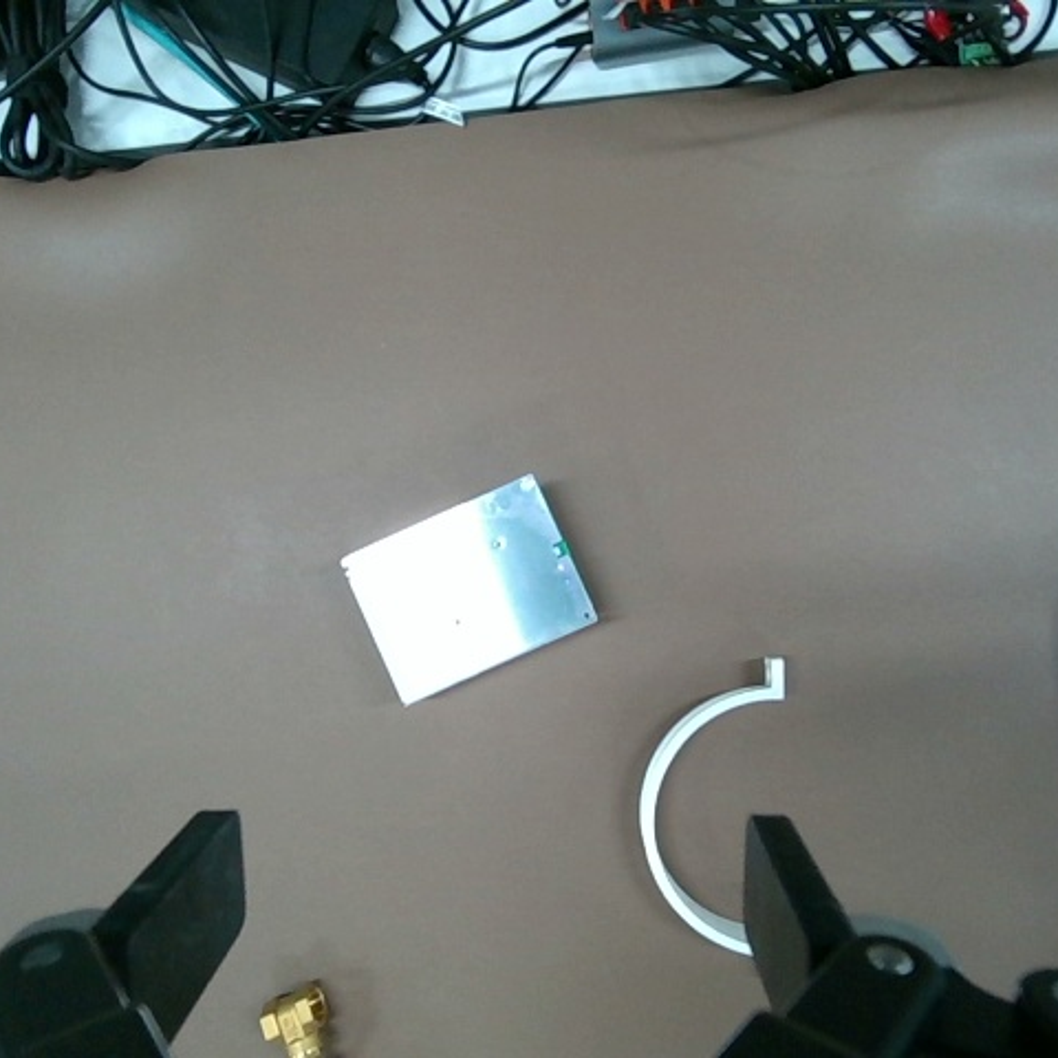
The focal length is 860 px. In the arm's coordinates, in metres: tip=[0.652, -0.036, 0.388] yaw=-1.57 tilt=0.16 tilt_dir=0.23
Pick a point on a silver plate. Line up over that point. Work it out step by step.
Silver plate: pixel (468, 589)
Going straight down, the gripper lands at: (556, 677)
Offset right in the image ≈ -0.052 m
Offset up in the image ≈ 0.057 m
Image right, in the arm's axes = (cos(yaw), sin(yaw)) = (cos(-1.57), sin(-1.57)) = (0.001, -1.000)
Image up, in the arm's axes = (-sin(yaw), cos(yaw)) = (1.000, 0.001)
Move = offset right × image right + offset up × image up = -0.052 × (0.001, -1.000) + 0.057 × (1.000, 0.001) = (0.057, 0.052) m
New position = tip + move = (0.652, -0.036) + (0.057, 0.052) = (0.709, 0.016) m
Length of the move = √(0.057² + 0.052²) = 0.077 m
Already lined up (within 0.02 m)? 0.077 ≥ 0.02, so no
